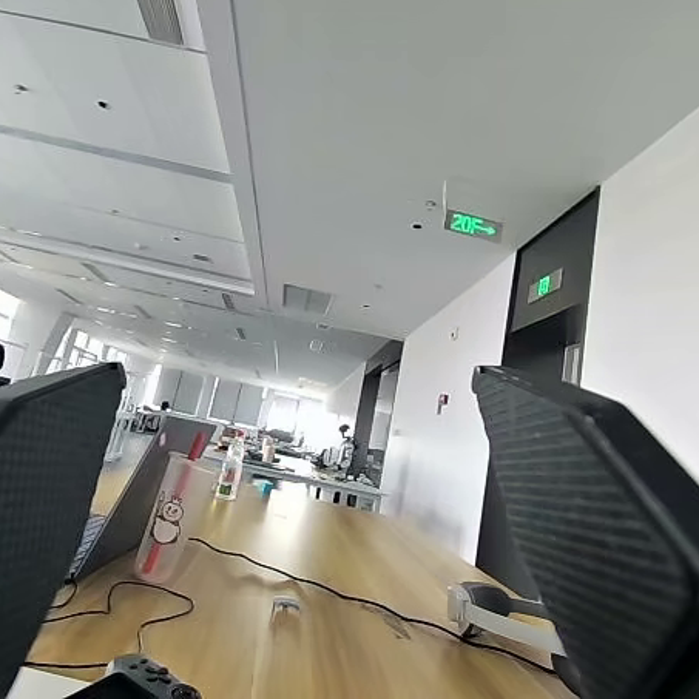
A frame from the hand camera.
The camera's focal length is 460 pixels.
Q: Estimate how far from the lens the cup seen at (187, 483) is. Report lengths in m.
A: 0.687
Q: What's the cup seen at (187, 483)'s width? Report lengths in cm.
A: 6.3
